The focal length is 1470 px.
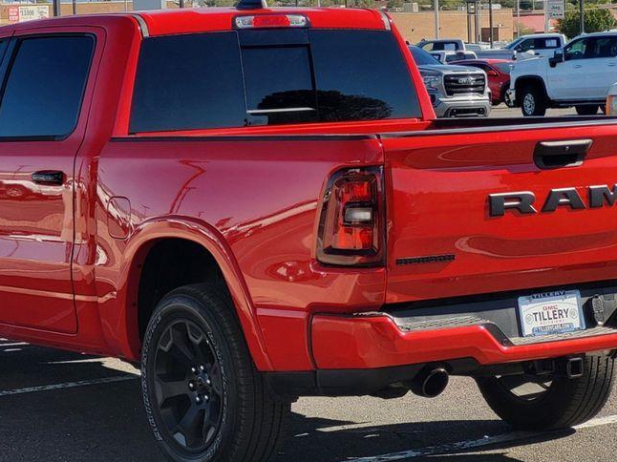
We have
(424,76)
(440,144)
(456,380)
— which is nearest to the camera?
(440,144)

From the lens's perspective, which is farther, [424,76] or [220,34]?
[424,76]

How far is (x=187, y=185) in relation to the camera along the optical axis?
592 cm

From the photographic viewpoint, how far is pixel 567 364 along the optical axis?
5.73m

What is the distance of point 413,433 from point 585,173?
179cm

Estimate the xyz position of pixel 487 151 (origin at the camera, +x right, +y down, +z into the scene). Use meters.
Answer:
(0.66, -0.29, 5.43)

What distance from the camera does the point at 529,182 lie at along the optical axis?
18.1 ft

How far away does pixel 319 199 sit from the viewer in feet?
17.5

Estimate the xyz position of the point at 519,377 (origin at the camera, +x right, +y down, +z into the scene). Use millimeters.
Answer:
(952, 663, 6689)

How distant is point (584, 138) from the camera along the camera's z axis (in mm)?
5624

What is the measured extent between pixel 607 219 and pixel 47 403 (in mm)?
3372

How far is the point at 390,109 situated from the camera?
736cm

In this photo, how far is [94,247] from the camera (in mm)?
6484

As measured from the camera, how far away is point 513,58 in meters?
48.9

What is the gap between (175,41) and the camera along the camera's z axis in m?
6.78

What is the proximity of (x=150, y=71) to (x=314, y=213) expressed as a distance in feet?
5.44

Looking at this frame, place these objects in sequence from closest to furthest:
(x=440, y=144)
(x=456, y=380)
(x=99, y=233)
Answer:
1. (x=440, y=144)
2. (x=99, y=233)
3. (x=456, y=380)

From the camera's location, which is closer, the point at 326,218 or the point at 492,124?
the point at 326,218

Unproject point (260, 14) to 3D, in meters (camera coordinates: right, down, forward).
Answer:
(-0.23, -1.04, 7.04)

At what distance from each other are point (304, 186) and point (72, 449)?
6.75 ft

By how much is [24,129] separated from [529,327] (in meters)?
2.75

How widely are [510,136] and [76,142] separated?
2.11 meters

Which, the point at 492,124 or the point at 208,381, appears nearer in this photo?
the point at 208,381
